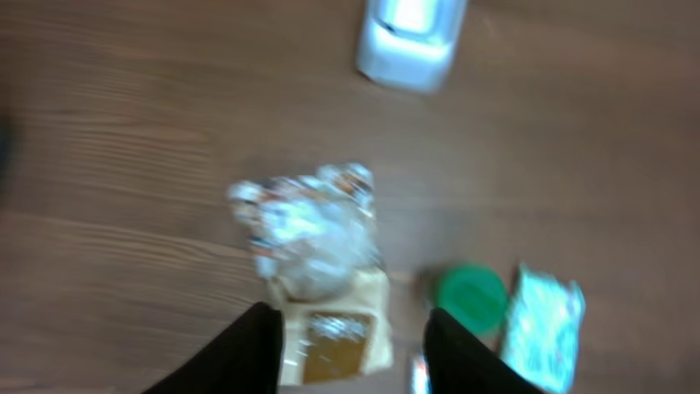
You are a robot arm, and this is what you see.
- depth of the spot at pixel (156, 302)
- 37.5 cm
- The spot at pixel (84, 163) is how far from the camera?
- 39.4 cm
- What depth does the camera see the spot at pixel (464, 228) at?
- 42.3 cm
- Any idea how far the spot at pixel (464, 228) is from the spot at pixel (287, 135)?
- 23.8 cm
